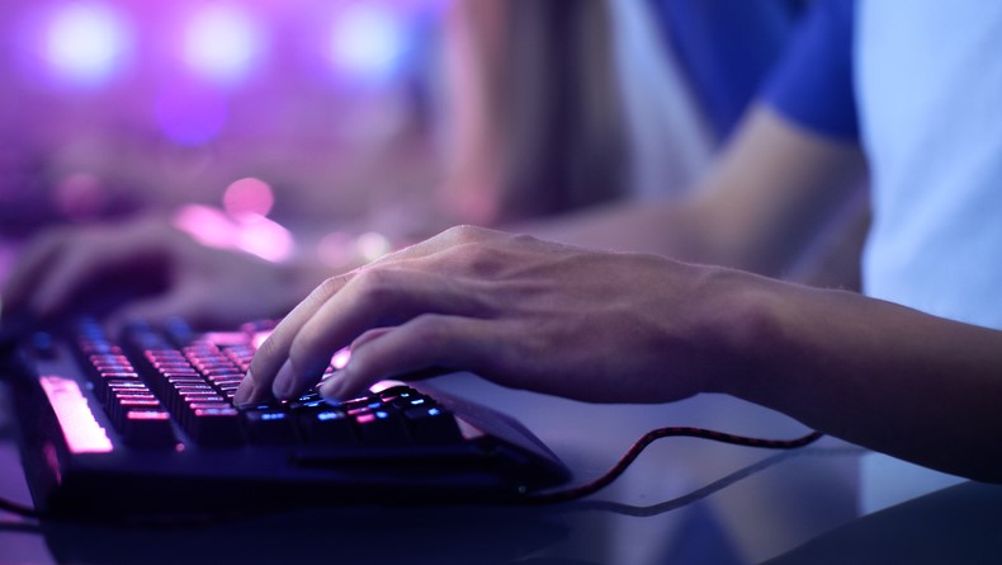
The backlit keyboard at (245, 453) is how far from the camera? I need it in meters.
Answer: About 0.627 metres
